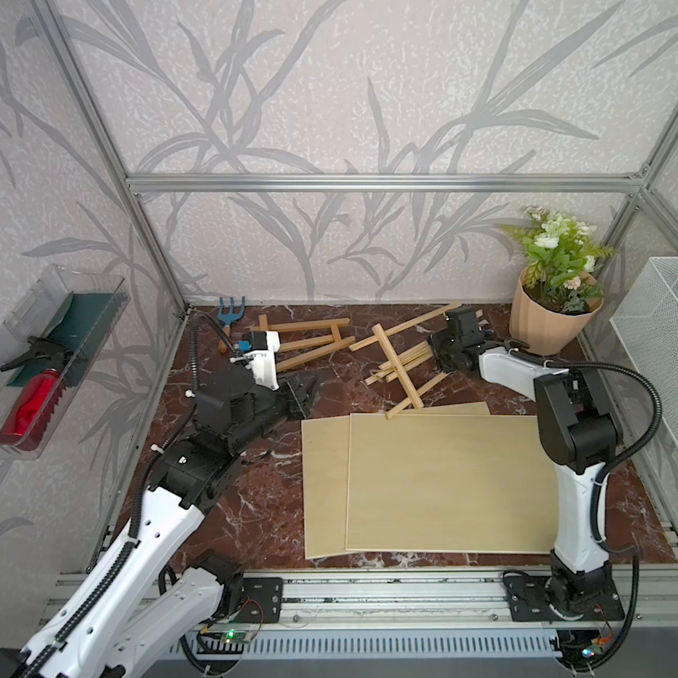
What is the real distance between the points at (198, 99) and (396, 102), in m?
0.402
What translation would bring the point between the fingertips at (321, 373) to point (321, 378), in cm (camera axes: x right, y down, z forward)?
0.0, 0.8, -1.3
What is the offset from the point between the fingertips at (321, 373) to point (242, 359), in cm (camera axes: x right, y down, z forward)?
-10.6, -2.7, -9.7
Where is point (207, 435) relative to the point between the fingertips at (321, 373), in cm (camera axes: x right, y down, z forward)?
-12.9, 6.6, -17.0
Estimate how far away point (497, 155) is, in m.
0.936
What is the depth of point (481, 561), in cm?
79.5
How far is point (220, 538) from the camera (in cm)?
82.4
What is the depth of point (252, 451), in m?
0.936
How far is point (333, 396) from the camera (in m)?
1.036
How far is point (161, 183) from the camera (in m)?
0.949
